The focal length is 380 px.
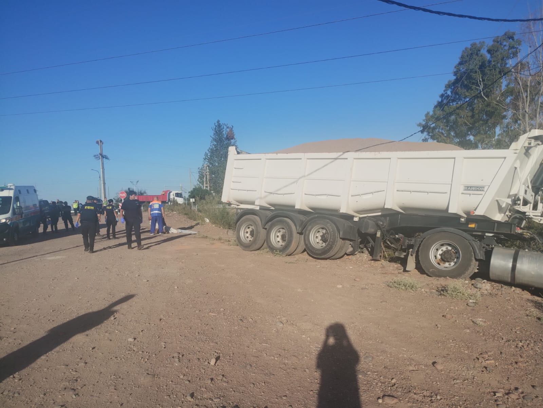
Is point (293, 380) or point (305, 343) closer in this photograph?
point (293, 380)

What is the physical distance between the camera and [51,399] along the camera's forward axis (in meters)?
3.27

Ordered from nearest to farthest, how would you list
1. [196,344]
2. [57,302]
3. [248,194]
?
[196,344] → [57,302] → [248,194]

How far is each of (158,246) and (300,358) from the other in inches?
371

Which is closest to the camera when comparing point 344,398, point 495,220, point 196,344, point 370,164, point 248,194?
point 344,398

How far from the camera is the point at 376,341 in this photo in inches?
179

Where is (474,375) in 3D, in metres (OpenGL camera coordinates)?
(1.99, -1.68, -3.71)

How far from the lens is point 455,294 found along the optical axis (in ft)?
20.6

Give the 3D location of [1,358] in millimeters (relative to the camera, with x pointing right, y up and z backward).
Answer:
(-2897, -1653, -4055)

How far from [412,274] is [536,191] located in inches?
116

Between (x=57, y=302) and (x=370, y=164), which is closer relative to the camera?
(x=57, y=302)

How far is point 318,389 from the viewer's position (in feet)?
11.4

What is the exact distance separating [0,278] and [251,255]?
5868mm

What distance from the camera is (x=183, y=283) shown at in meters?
7.30

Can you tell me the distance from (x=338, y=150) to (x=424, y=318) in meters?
19.4

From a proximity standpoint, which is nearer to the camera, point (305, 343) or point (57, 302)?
point (305, 343)

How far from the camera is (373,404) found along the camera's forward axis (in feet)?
10.6

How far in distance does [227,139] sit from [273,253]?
2658 centimetres

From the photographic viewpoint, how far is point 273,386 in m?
3.51

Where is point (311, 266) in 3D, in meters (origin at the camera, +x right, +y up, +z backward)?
(0.96, -1.52, -9.21)

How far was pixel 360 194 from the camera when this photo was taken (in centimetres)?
930

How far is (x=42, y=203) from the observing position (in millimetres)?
19484

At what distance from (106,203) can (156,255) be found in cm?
626
